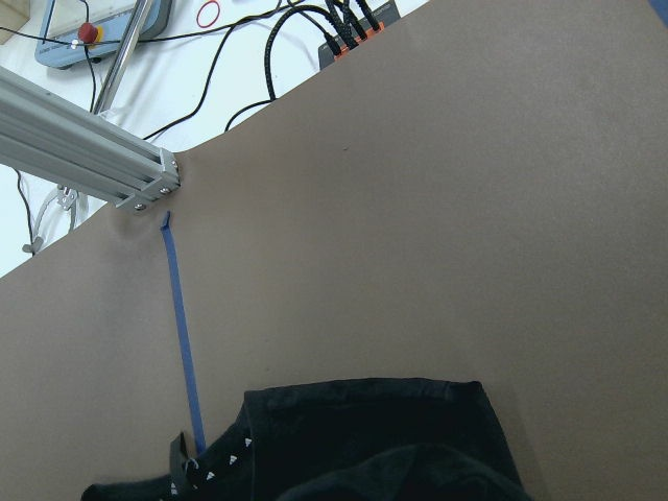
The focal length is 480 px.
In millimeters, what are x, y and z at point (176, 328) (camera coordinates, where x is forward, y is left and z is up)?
(410, 134, -67)

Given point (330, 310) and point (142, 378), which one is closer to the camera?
point (330, 310)

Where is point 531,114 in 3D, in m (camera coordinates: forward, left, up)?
(0.309, -0.126, 0.086)

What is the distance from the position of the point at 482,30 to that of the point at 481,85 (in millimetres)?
43

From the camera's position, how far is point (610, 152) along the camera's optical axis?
28.2cm

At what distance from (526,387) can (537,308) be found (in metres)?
0.045

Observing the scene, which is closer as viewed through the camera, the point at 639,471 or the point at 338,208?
the point at 639,471

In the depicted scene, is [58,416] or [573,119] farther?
[58,416]

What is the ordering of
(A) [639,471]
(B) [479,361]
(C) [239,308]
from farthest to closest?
(C) [239,308] > (B) [479,361] > (A) [639,471]

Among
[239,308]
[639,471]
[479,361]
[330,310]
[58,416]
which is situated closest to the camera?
[639,471]

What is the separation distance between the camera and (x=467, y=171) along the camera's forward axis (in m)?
0.321

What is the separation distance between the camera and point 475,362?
11.34 inches

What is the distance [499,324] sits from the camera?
287 mm

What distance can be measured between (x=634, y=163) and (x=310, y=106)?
0.237 meters

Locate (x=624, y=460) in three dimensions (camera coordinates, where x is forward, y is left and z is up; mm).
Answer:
(243, -146, -107)

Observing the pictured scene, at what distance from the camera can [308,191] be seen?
37.8 cm

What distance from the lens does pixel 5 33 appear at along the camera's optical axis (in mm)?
935

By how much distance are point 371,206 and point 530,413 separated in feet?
0.553

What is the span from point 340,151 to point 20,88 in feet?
0.733

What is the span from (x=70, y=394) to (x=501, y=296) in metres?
0.402

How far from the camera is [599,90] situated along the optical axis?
0.961 feet

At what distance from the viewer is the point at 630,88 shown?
0.285 metres

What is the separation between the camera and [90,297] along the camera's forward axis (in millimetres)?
474
